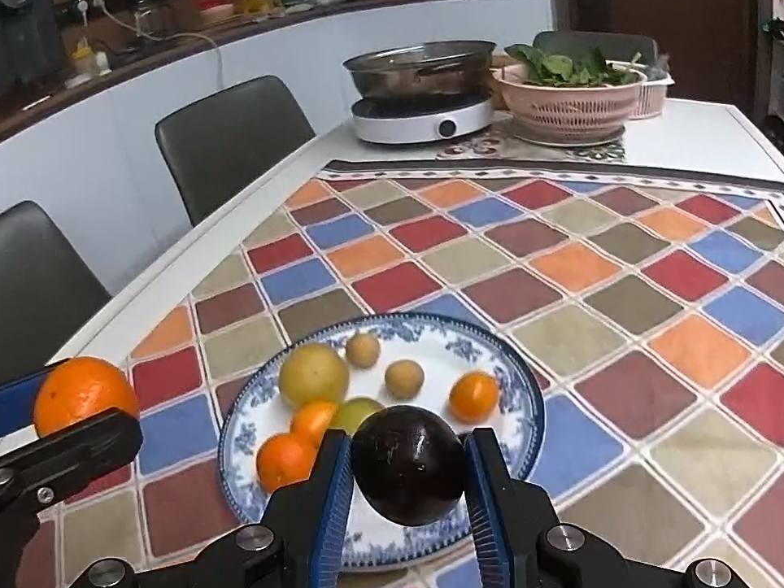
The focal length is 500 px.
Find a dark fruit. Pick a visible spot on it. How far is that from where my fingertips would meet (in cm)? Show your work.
Where the fingertips would meet: pixel (412, 447), depth ≈ 12.9 cm
Dark fruit: pixel (411, 467), depth ≈ 10.7 cm
Ahead = object depth - fingertip depth = 10.7 - 12.9 = -2.2 cm
Right of the fingertips ≈ 0.0 cm
Down from the fingertips ≈ -0.2 cm
Total distance = √(ahead² + right² + down²) = √((-2.2)² + 0.0² + (-0.2)²) = 2.2 cm
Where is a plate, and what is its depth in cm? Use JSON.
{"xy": [515, 400], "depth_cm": 32.1}
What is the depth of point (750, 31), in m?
1.579
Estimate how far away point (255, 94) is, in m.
0.971
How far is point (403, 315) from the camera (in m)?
0.407
